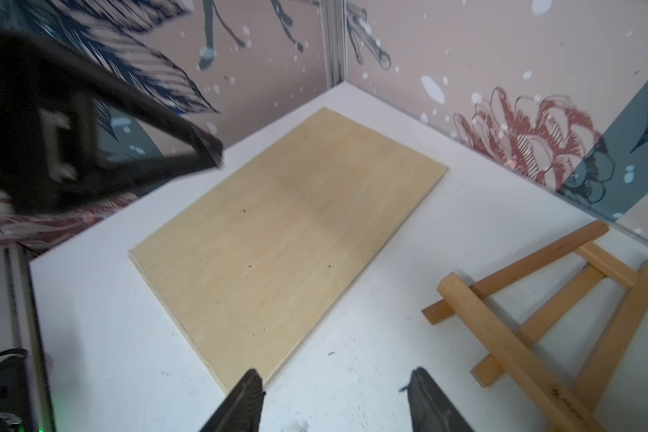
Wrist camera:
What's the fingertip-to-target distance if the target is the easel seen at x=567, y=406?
275 millimetres.
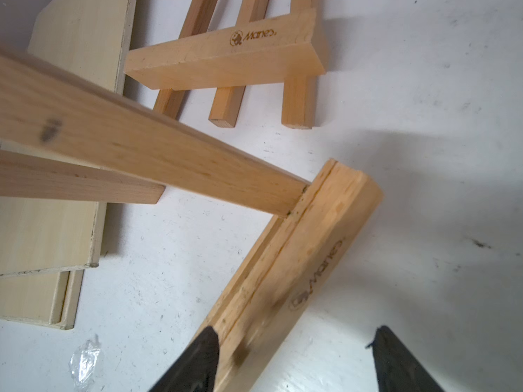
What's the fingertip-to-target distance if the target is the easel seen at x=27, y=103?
105 millimetres.
